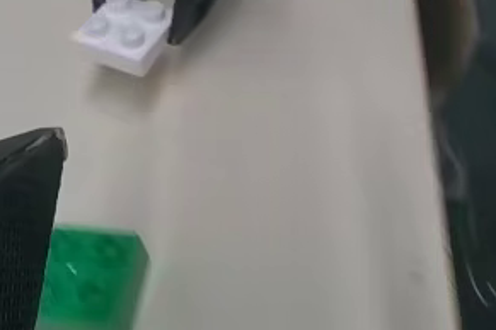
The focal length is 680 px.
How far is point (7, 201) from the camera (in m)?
0.078
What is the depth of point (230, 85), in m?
0.264
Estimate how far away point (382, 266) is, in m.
0.209
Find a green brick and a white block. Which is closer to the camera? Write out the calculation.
Green brick: at (96, 267), depth ≈ 19.7 cm
White block: at (123, 34), depth ≈ 25.1 cm
Comparison: 19.7 < 25.1
Closer to the camera: green brick
